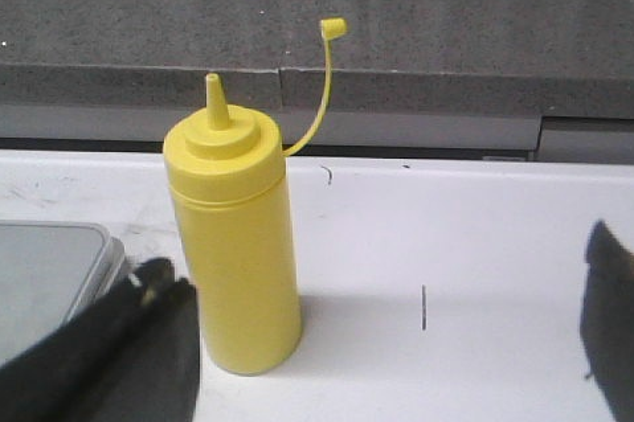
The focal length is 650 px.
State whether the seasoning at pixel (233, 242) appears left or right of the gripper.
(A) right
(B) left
(B) left
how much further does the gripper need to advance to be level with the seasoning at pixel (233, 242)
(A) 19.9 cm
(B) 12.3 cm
(A) 19.9 cm
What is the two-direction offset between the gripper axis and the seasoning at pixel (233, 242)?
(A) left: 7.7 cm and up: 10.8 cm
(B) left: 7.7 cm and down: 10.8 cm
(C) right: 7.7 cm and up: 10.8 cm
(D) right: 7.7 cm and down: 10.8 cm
(B) left: 7.7 cm and down: 10.8 cm
